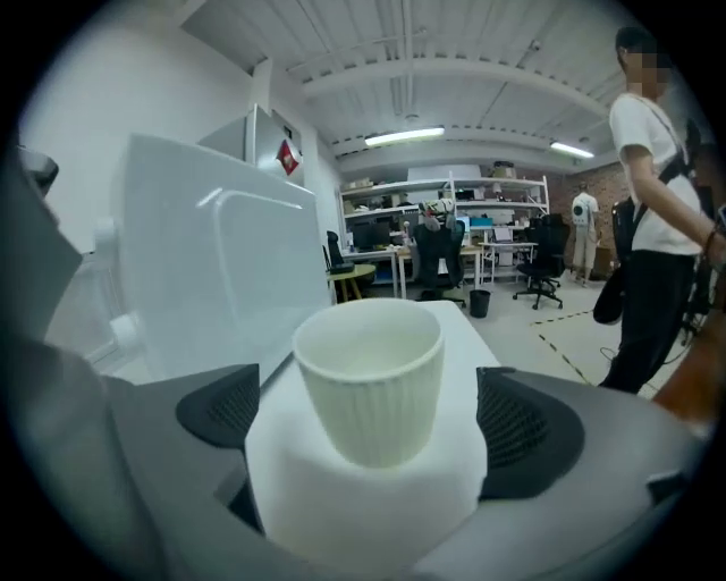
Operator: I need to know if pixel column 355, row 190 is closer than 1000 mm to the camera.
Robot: No.
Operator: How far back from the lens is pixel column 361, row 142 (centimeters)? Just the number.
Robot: 266.4
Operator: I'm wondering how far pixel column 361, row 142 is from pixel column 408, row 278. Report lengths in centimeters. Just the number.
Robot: 273.6
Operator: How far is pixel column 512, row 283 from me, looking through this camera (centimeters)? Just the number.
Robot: 250.7
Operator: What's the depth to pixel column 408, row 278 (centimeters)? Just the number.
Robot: 289.4
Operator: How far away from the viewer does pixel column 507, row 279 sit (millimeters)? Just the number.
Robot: 2678
